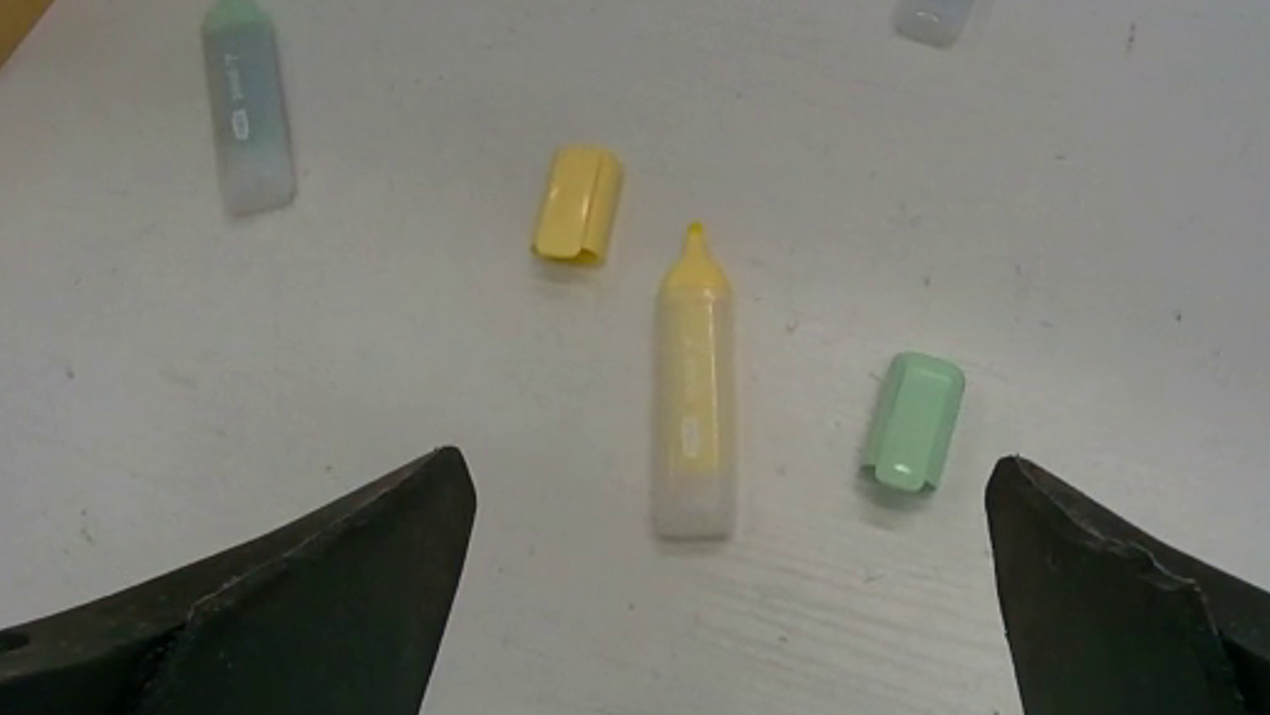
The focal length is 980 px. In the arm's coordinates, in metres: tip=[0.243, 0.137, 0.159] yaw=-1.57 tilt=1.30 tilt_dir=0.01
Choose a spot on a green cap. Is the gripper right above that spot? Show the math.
Green cap: pixel (923, 388)
Going straight down, the gripper lands at: (762, 630)
Offset right in the picture: about 0.048 m
Offset up in the picture: about 0.069 m
Picture right, in the arm's axes = (cos(yaw), sin(yaw)) = (cos(-1.57), sin(-1.57)) = (0.001, -1.000)
Picture up, in the arm's axes = (-sin(yaw), cos(yaw)) = (1.000, 0.001)
Move = offset right * picture right + offset up * picture up = 0.048 * (0.001, -1.000) + 0.069 * (1.000, 0.001) = (0.069, -0.048) m
Target = tip + move = (0.243, 0.137) + (0.069, -0.048) = (0.312, 0.089) m
Distance to move = sqrt(0.069^2 + (-0.048)^2) = 0.084 m
Lined up (within 0.02 m)? 0.084 >= 0.02, so no
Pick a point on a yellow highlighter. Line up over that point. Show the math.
Yellow highlighter: pixel (693, 505)
Going straight down, the gripper lands at: (762, 630)
Offset right in the picture: about -0.021 m
Offset up in the picture: about 0.036 m
Picture right, in the arm's axes = (cos(yaw), sin(yaw)) = (cos(-1.57), sin(-1.57)) = (0.001, -1.000)
Picture up, in the arm's axes = (-sin(yaw), cos(yaw)) = (1.000, 0.001)
Move = offset right * picture right + offset up * picture up = -0.021 * (0.001, -1.000) + 0.036 * (1.000, 0.001) = (0.036, 0.021) m
Target = tip + move = (0.243, 0.137) + (0.036, 0.021) = (0.279, 0.158) m
Distance to move = sqrt(0.036^2 + 0.021^2) = 0.042 m
Lined up to begin with (within 0.02 m)? 0.042 >= 0.02, so no
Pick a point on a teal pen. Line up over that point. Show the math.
Teal pen: pixel (239, 35)
Going straight down, the gripper lands at: (762, 630)
Offset right in the picture: about -0.191 m
Offset up in the picture: about 0.205 m
Picture right, in the arm's axes = (cos(yaw), sin(yaw)) = (cos(-1.57), sin(-1.57)) = (0.001, -1.000)
Picture up, in the arm's axes = (-sin(yaw), cos(yaw)) = (1.000, 0.001)
Move = offset right * picture right + offset up * picture up = -0.191 * (0.001, -1.000) + 0.205 * (1.000, 0.001) = (0.205, 0.191) m
Target = tip + move = (0.243, 0.137) + (0.205, 0.191) = (0.448, 0.328) m
Distance to move = sqrt(0.205^2 + 0.191^2) = 0.280 m
Lined up to begin with (within 0.02 m)? 0.280 >= 0.02, so no
